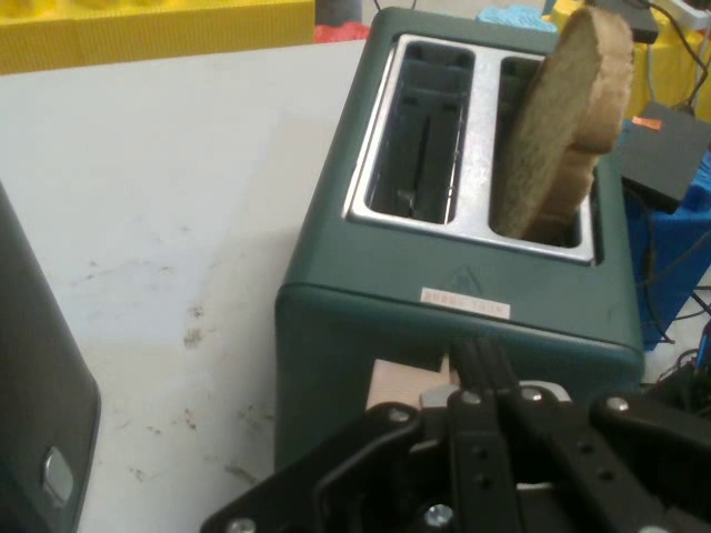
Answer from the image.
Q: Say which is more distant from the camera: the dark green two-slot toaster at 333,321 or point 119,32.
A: point 119,32
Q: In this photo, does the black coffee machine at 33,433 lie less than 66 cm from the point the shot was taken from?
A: yes
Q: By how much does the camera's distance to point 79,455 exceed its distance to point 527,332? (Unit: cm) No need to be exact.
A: 10
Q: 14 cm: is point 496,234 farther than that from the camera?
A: yes
